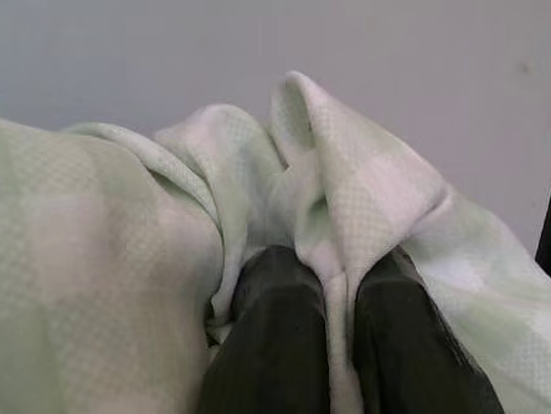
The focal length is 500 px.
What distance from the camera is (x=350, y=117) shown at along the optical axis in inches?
3.55

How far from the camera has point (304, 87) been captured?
0.302 feet

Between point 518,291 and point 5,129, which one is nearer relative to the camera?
point 5,129

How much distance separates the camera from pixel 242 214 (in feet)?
0.311

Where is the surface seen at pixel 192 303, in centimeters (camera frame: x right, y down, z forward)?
(-1.3, 1.5, 8.0)

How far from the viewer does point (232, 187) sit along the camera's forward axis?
0.317ft

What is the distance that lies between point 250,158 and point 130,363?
4.8cm

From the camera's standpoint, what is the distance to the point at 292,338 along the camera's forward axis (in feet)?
0.201

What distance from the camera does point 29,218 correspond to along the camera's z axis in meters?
0.062

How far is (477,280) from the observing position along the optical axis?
101 millimetres

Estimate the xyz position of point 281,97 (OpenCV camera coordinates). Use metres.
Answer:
(0.001, -0.021, 0.099)

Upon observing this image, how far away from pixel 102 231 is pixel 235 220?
0.030 m

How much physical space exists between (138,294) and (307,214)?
0.098ft

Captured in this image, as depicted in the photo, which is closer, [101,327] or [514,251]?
[101,327]

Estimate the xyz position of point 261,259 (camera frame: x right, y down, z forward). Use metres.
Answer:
(-0.003, 0.009, 0.086)

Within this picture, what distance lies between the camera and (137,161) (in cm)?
8.6

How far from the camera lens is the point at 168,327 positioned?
7.1cm

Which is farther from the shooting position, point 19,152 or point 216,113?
point 216,113

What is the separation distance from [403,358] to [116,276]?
3.9cm

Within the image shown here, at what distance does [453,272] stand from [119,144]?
0.068m
